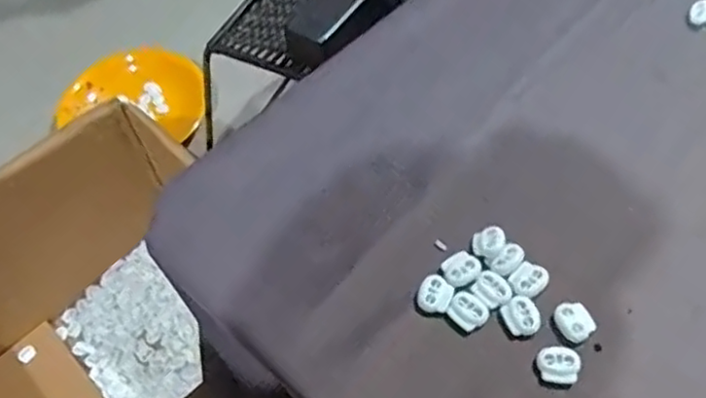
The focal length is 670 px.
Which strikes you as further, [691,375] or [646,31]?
[646,31]

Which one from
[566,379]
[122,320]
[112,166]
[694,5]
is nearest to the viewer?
[566,379]

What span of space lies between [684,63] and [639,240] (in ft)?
0.531

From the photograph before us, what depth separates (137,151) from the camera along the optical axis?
86.0 centimetres

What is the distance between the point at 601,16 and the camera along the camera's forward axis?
50.9 cm

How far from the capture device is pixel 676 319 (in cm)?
37.0

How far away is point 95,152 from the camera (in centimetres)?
81.7

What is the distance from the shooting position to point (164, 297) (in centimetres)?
94.2

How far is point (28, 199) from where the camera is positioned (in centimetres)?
80.4

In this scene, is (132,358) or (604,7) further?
(132,358)

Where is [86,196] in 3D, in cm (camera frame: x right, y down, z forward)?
(-34.2, -0.4, 86.0)

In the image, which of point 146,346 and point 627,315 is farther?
point 146,346

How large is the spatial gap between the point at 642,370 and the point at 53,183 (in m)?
0.696

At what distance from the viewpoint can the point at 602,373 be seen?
0.357m

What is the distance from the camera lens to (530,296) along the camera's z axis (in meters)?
0.380

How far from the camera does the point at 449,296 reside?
38.1 cm

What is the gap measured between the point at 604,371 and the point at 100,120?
63.0cm

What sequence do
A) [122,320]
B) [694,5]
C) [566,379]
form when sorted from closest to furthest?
[566,379]
[694,5]
[122,320]

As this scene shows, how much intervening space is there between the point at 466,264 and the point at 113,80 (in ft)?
3.304

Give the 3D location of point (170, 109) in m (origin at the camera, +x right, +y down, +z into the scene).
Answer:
(-0.332, -0.163, 1.220)

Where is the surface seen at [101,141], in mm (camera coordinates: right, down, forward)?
(-303, -69, 810)

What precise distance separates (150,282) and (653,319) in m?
0.737

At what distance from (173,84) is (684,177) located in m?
0.961
